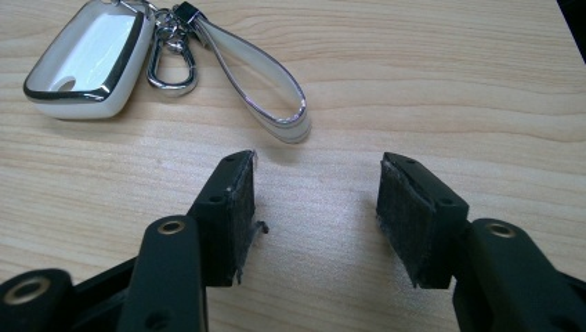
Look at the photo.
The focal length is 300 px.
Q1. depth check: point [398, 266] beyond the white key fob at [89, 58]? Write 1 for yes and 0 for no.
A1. 0

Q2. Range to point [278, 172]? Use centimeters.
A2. 11.8

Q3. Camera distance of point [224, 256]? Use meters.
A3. 0.071

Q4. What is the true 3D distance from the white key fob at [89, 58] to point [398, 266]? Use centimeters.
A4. 15.1

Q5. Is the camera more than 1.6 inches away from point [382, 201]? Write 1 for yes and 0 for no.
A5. 1

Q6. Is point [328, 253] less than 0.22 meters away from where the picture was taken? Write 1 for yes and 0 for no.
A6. 1

